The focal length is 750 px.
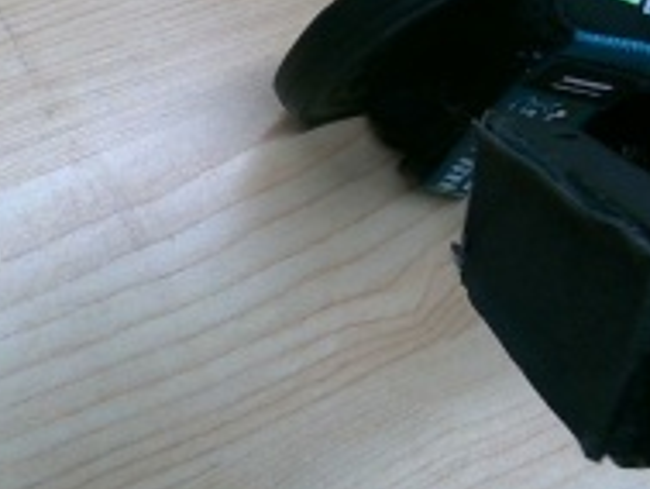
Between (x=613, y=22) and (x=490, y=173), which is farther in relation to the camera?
(x=613, y=22)

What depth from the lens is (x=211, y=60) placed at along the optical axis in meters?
0.22

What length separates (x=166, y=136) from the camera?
0.21 m

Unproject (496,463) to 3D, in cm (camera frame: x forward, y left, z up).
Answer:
(19.3, -3.9, -5.1)

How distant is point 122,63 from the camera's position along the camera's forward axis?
0.697ft

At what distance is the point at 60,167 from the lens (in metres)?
0.19

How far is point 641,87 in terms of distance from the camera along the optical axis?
173 mm

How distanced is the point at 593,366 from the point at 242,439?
0.11 meters

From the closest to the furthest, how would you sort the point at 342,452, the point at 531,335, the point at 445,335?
the point at 531,335, the point at 342,452, the point at 445,335

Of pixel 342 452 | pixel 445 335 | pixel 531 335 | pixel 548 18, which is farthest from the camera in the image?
pixel 445 335

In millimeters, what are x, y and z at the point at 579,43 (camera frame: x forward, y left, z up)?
(163, -51, 42)

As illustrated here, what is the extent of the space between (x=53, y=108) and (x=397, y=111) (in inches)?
3.75

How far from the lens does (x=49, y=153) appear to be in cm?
19.4

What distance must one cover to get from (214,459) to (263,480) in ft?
0.04

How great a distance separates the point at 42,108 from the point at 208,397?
9.2 centimetres

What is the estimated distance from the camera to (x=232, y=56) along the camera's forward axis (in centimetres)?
22.4

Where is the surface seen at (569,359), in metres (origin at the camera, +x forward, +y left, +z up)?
(0.091, -0.026, -0.013)

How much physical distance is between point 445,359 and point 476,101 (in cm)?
6.5

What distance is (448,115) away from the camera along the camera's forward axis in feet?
0.64

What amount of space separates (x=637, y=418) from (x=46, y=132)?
0.16 metres

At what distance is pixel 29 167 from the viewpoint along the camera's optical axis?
0.626 feet

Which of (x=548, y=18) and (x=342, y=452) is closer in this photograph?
(x=548, y=18)
